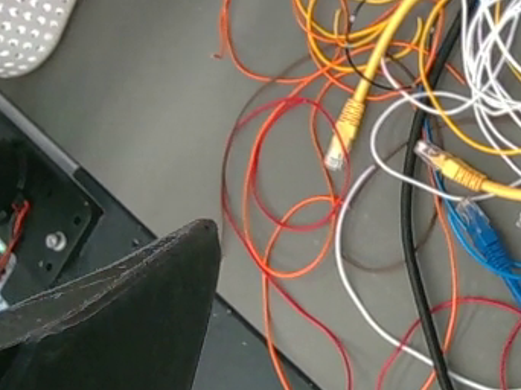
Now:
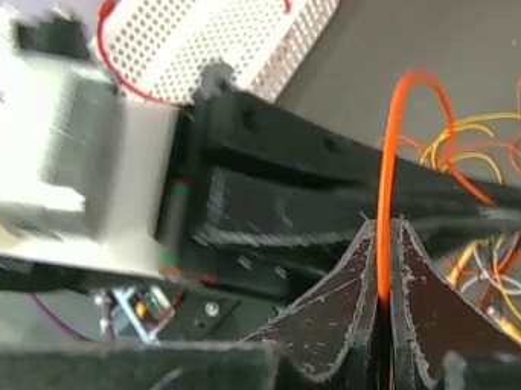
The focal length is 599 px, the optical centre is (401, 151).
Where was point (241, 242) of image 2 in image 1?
out of view
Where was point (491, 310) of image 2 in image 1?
[421, 146]
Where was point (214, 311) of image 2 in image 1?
[59, 245]
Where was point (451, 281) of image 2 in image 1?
[361, 119]
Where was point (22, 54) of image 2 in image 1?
out of view
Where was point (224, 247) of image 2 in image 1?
out of view
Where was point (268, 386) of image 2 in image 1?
on the gripper
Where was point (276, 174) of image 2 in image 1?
out of view
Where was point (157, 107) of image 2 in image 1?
out of view
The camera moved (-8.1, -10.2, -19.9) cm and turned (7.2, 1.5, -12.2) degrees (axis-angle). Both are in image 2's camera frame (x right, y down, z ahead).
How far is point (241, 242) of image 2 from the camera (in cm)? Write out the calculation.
In image 1: out of view, so can't triangulate
Depth ≈ 18.6 cm
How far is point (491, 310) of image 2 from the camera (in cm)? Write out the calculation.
In image 1: (421, 146)
Lens distortion: small
With the camera's turn undone = (421, 146) rotated by (-7.2, -1.5, 12.2) degrees = (398, 224)
Shift in x = 398 - 491 = -93 px
Pixels from centre = 398 - 401 = -3 px
Depth = (focal length × move right - pixels from centre × move ahead) / shift = (599 × (-8.1) - (-3) × (-19.9)) / (-93) = (-4851.9 - 59.7) / (-93) = -4911.6 / (-93) = 52.8 cm
